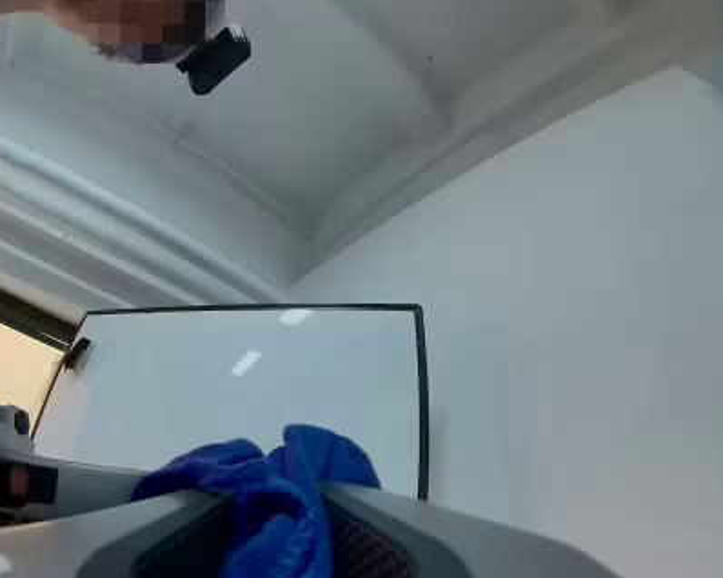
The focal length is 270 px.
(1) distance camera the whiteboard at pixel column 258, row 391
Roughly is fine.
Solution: 23 in
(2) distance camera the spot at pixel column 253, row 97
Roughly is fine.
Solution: 64 in
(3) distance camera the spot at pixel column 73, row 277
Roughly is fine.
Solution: 34 in
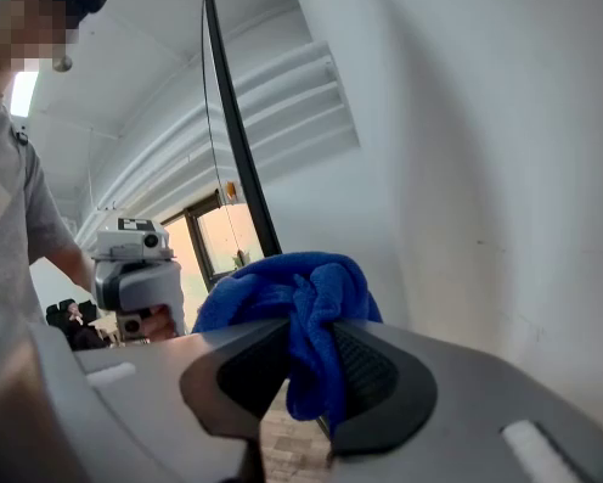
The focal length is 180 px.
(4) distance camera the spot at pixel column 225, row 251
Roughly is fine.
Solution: 79 in
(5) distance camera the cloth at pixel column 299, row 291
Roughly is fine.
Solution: 4 in
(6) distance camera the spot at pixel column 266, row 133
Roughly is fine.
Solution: 52 in
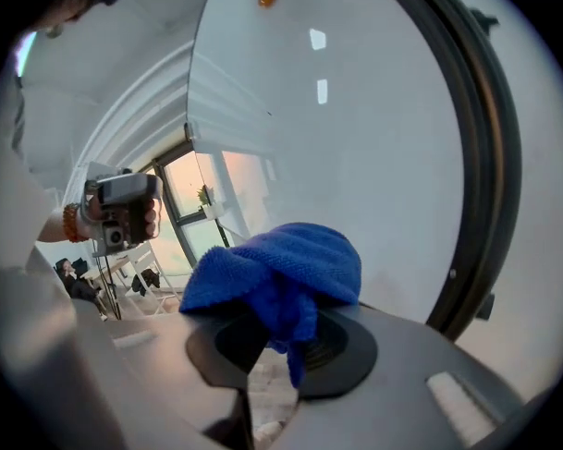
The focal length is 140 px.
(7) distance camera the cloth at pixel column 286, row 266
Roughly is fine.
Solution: 3 in
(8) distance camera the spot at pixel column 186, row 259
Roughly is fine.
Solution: 72 in
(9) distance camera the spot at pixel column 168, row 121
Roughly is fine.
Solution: 39 in
